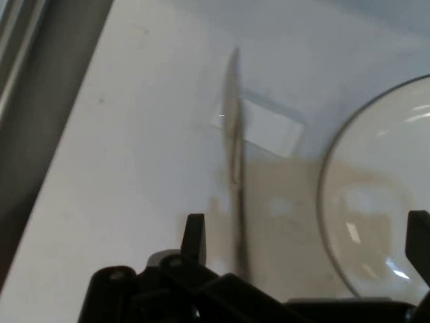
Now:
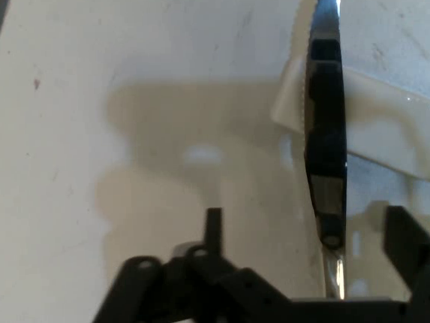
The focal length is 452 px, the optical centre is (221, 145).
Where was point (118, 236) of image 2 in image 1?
[127, 184]
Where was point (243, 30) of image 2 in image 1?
[199, 76]
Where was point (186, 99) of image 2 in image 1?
[168, 111]
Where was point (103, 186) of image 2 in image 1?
[122, 156]
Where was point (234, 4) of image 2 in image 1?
[196, 63]
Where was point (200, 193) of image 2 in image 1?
[171, 162]
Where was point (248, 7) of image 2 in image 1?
[203, 64]
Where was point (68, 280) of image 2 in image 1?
[99, 207]
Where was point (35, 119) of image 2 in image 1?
[92, 117]
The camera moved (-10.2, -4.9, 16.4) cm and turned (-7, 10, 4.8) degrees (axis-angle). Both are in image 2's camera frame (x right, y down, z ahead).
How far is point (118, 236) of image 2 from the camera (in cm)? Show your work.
In image 1: (127, 184)
Lens distortion: small
Without the rotation = (127, 184) rotated by (7, -10, -4.8) degrees = (43, 141)
Shift in y = 141 − 236 = -95 px
Pixels from centre = 141 − 145 = -4 px
Depth = (focal length × move down − pixels from centre × move ahead) / shift = (452 × (-4.9) − (-4) × 16.4) / (-95) = (-2214.8 − (-65.6)) / (-95) = -2149.2 / (-95) = 22.6 cm
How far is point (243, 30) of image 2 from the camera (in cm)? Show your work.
In image 1: (199, 76)
Lens distortion: small
Without the rotation = (199, 76) rotated by (7, -10, -4.8) degrees = (108, 21)
Shift in x = 108 − 243 = -135 px
Pixels from centre = 108 − 221 = -113 px
Depth = (focal length × move right − pixels from centre × move ahead) / shift = (452 × (-10.2) − (-113) × 16.4) / (-135) = (-4610.4 − (-1853.2)) / (-135) = -2757.2 / (-135) = 20.4 cm
